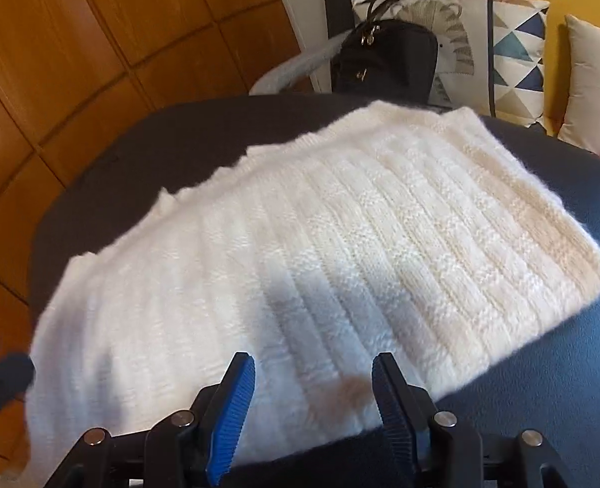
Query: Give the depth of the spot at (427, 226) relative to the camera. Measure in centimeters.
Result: 16.8 cm
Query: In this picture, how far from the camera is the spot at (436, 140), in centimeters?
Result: 21.4 cm
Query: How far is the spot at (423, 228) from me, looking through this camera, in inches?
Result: 6.6 in
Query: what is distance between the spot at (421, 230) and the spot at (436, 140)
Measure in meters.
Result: 0.094 m
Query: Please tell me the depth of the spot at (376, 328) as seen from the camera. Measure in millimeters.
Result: 140 mm
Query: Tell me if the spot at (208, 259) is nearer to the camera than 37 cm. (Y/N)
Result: Y
